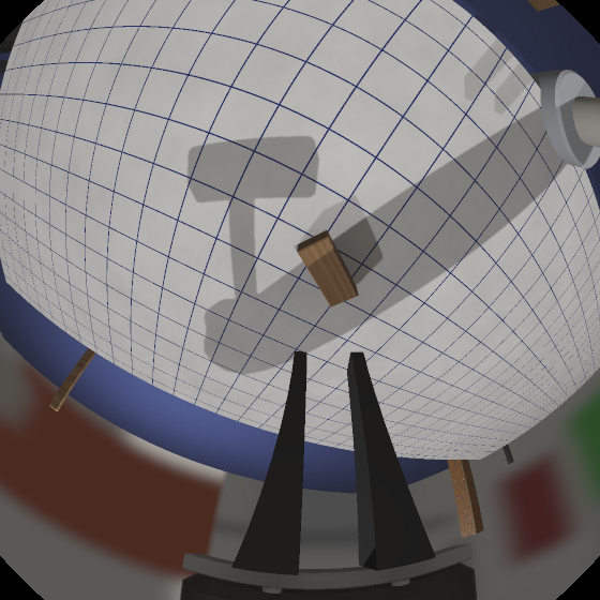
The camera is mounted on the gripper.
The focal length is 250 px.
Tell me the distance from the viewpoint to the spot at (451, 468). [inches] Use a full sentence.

The photo places the spot at (451, 468) at a depth of 65.9 inches.

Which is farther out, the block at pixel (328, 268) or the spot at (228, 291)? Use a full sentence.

Comparing the block at pixel (328, 268) with the spot at (228, 291), the object at greater depth is the spot at (228, 291).

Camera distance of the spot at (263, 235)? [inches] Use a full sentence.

The z-distance from the camera to the spot at (263, 235) is 6.7 inches.

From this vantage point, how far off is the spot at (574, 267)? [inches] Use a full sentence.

The depth at the spot at (574, 267) is 5.9 inches.

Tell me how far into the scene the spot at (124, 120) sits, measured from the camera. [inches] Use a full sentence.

The depth of the spot at (124, 120) is 4.5 inches.

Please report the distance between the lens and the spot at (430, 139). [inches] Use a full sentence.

The depth at the spot at (430, 139) is 4.8 inches.

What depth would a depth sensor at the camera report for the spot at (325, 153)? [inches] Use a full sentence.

The camera sees the spot at (325, 153) at a depth of 5.3 inches.

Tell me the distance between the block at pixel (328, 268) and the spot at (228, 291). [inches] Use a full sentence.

The 3D distance between the block at pixel (328, 268) and the spot at (228, 291) comes to 3.4 inches.

